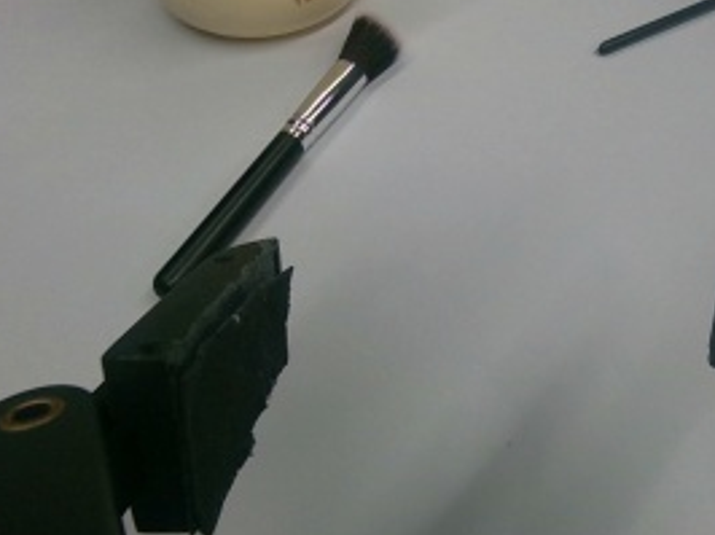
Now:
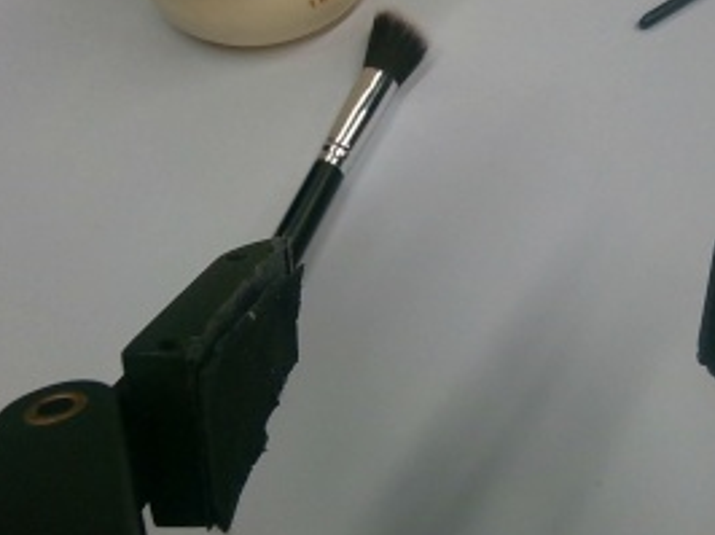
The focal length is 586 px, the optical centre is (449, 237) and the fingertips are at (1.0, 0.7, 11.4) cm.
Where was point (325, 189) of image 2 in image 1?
[283, 159]
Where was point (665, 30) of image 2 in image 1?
[624, 58]
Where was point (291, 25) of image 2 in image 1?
[278, 20]
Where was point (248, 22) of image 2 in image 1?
[237, 12]
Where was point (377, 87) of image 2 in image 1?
[347, 77]
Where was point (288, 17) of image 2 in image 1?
[276, 12]
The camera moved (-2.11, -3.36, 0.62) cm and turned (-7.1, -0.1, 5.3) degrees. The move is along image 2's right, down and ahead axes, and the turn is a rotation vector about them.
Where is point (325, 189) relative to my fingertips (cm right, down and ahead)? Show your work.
Match in image 1: (283, 159)
Lens distortion: small
Without the rotation = (283, 159) rotated by (7.1, 0.1, -5.3) degrees = (270, 100)
Shift in y = 100 - 189 = -89 px
Pixels from centre = 100 - 237 = -137 px
Depth = (focal length * move down - pixels from centre * move ahead) / shift = (586 * (-3.36) - (-137) * 0.62) / (-89) = (-1968.96 - (-84.94)) / (-89) = -1884.02 / (-89) = 21.2 cm
Right of the camera = (x - centre x) * depth / focal length = (325 - 449) * 21.2 / 586 = -4.5 cm
Down from the camera = (y - centre y) * depth / focal length = (189 - 237) * 21.2 / 586 = -1.7 cm
From the fingertips = (right, down, depth) - fingertips = (-4.5, -1.7, 21.2) - (1.0, 0.7, 11.4) = (-5.5, -2.4, 9.8) cm
Would the fingertips close on that exact spot? no
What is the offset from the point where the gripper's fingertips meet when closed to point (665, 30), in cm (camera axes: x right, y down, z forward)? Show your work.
Match in image 1: (624, 58)
Lens distortion: small
Without the rotation = (624, 58) rotated by (7.1, 0.1, -5.3) degrees = (612, -42)
Shift in y = -42 - 30 = -72 px
Pixels from centre = -42 - 237 = -279 px
Depth = (focal length * move down - pixels from centre * move ahead) / shift = (586 * (-3.36) - (-279) * 0.62) / (-72) = (-1968.96 - (-172.98)) / (-72) = -1795.98 / (-72) = 24.9 cm
Right of the camera = (x - centre x) * depth / focal length = (665 - 449) * 24.9 / 586 = 9.2 cm
Down from the camera = (y - centre y) * depth / focal length = (30 - 237) * 24.9 / 586 = -8.8 cm
From the fingertips = (right, down, depth) - fingertips = (9.2, -8.8, 24.9) - (1.0, 0.7, 11.4) = (8.2, -9.5, 13.5) cm
Would the fingertips close on that exact spot? no
